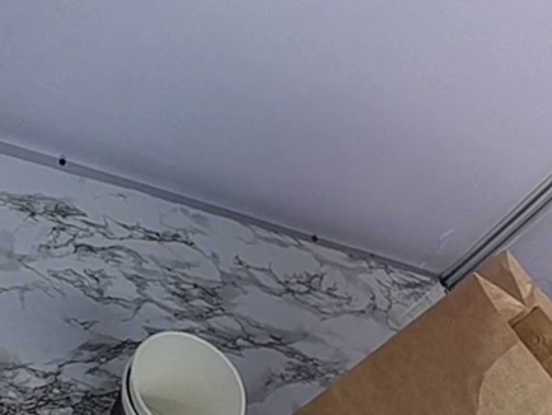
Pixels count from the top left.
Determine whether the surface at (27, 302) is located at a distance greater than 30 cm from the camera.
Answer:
yes
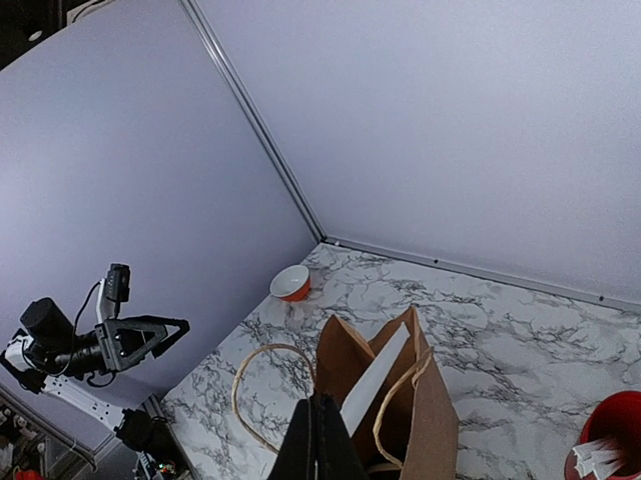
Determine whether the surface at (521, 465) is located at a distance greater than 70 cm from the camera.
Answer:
no
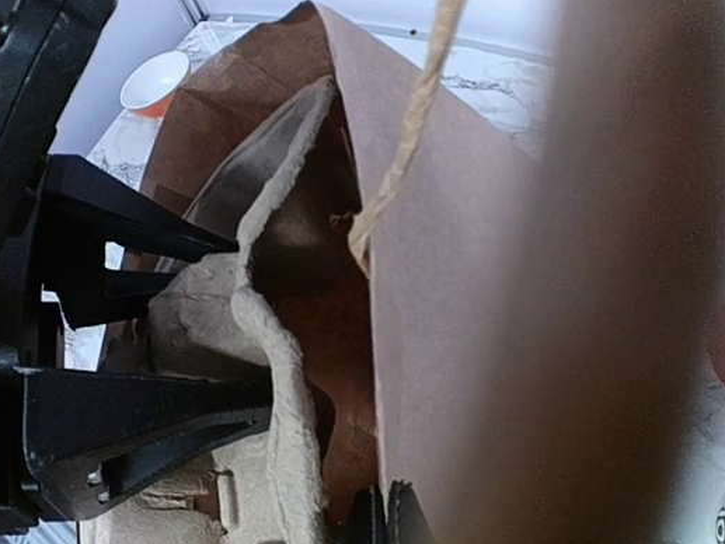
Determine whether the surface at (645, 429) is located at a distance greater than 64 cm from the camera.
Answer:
no
